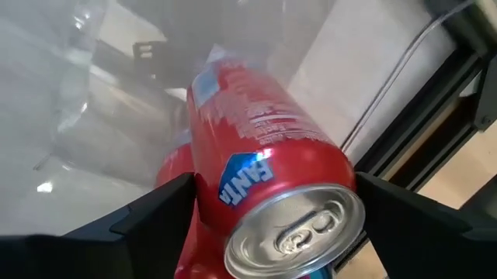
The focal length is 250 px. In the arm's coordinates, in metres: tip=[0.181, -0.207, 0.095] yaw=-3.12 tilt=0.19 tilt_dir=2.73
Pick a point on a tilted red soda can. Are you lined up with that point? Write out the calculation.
Tilted red soda can: pixel (264, 156)
Going straight down, the gripper lands at: (277, 182)
Offset right in the picture: about -0.009 m
Offset up in the picture: about 0.024 m
Picture right, in the arm's axes = (cos(yaw), sin(yaw)) = (cos(-3.12), sin(-3.12)) = (-1.000, -0.022)
Picture up, in the arm's axes = (-sin(yaw), cos(yaw)) = (0.022, -1.000)
Move = offset right * picture right + offset up * picture up = -0.009 * (-1.000, -0.022) + 0.024 * (0.022, -1.000) = (0.010, -0.024) m
Goal = tip + move = (0.181, -0.207) + (0.010, -0.024) = (0.191, -0.231) m
Length of the move = sqrt(0.010^2 + (-0.024)^2) = 0.026 m
Lined up (within 0.02 m)? 0.026 >= 0.02, so no
